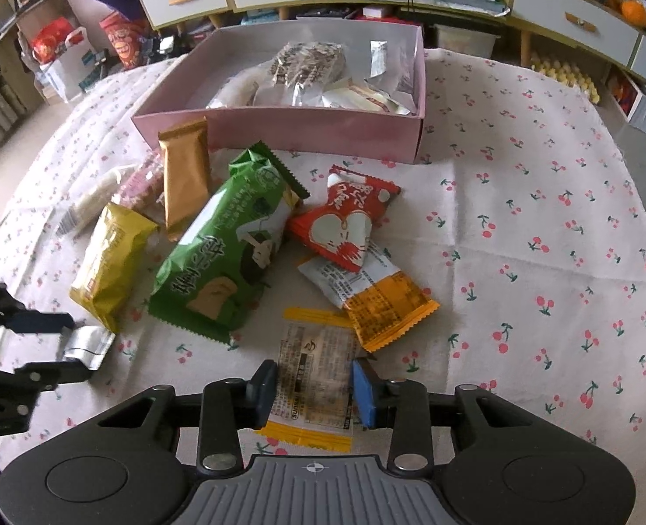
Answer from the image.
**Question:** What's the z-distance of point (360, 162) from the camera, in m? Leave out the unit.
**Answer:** 0.243

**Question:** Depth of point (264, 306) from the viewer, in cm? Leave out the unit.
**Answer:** 19.4

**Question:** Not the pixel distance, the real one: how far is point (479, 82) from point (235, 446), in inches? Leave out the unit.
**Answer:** 15.3

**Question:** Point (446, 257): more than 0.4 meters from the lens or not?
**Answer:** no

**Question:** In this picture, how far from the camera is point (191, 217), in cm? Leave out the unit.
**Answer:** 20.2

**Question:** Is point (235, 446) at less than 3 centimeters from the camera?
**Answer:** no

